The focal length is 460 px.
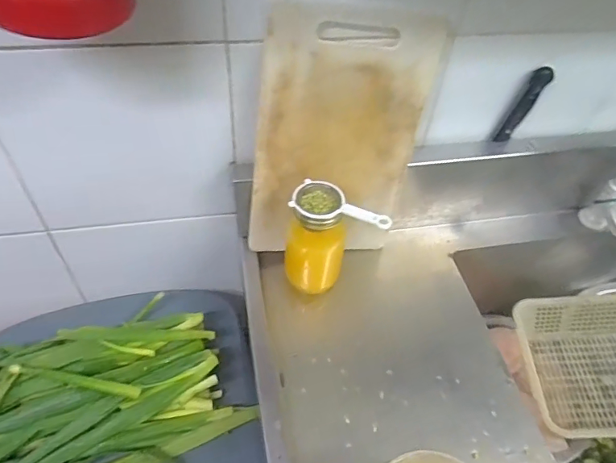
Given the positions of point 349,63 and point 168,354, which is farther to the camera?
point 168,354

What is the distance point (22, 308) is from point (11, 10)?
80.4 cm

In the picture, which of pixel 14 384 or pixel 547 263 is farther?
pixel 547 263

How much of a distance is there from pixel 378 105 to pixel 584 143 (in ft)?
1.480

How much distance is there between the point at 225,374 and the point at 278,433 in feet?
0.673

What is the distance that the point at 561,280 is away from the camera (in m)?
1.027

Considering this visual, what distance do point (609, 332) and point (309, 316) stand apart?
2.233 feet

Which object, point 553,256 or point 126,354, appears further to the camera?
point 553,256

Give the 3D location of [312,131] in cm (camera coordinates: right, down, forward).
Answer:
(0.7, -13.8, 63.2)

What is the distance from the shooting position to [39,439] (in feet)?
2.037

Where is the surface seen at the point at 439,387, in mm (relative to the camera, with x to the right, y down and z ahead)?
(179, 213, 629)

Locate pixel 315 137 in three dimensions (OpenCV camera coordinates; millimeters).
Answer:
(10, -131, 638)

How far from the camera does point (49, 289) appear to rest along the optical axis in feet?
3.398

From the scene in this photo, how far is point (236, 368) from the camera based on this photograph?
754 mm

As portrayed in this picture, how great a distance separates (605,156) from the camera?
0.802 m

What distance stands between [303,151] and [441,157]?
0.753 feet

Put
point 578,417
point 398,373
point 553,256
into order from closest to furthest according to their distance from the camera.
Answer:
point 398,373
point 578,417
point 553,256

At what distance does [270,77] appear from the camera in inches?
22.78

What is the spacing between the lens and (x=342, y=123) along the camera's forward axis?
63.8cm

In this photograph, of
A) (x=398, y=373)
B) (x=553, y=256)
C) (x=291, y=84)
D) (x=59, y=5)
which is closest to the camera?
(x=59, y=5)

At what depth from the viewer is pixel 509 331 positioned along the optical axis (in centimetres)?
96.5

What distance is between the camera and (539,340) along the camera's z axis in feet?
3.123

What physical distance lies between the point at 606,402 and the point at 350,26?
2.765 ft
